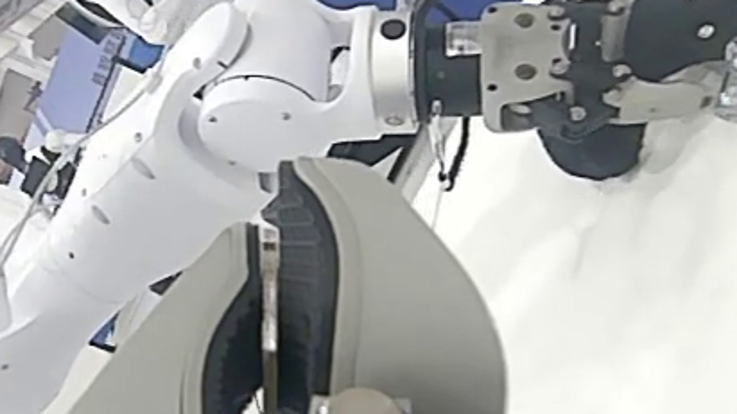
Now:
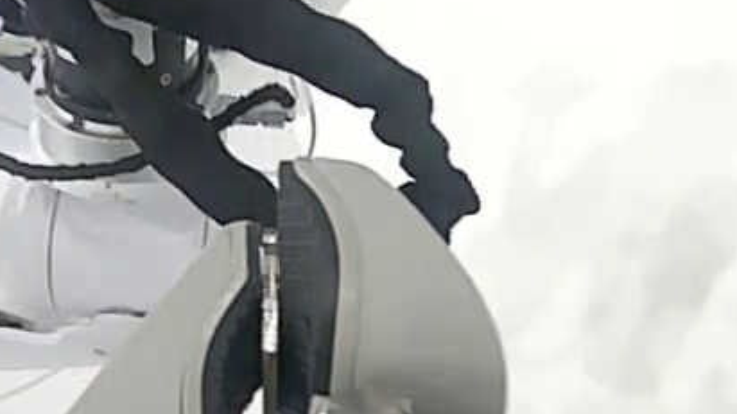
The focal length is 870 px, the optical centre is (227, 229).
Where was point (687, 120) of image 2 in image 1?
[732, 194]
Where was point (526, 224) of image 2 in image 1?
[608, 322]
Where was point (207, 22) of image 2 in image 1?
moved
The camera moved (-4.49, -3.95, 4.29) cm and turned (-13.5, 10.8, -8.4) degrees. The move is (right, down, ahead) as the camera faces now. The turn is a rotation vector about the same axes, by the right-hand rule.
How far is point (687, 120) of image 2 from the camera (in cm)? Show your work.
Same point in image 1: (732, 194)
Lens distortion: small
Corrected for the turn = (732, 194) rotated by (13.5, -10.8, 8.4) degrees = (557, 55)
Shift in x = 557 − 687 = -130 px
Pixels from centre = 557 − 227 = 330 px
Depth = (focal length × move right − pixels from centre × move ahead) ÷ shift = (870 × (-4.49) − 330 × 4.29) ÷ (-130) = (-3906.3 − 1415.7) ÷ (-130) = -5322 ÷ (-130) = 40.9 cm
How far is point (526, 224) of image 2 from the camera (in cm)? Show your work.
Same point in image 1: (608, 322)
Lens distortion: small
Corrected for the turn = (608, 322) rotated by (13.5, -10.8, 8.4) degrees = (423, 157)
Shift in x = 423 − 526 = -103 px
Pixels from centre = 423 − 227 = 196 px
Depth = (focal length × move right − pixels from centre × move ahead) ÷ shift = (870 × (-4.49) − 196 × 4.29) ÷ (-103) = (-3906.3 − 840.84) ÷ (-103) = -4747.14 ÷ (-103) = 46.1 cm
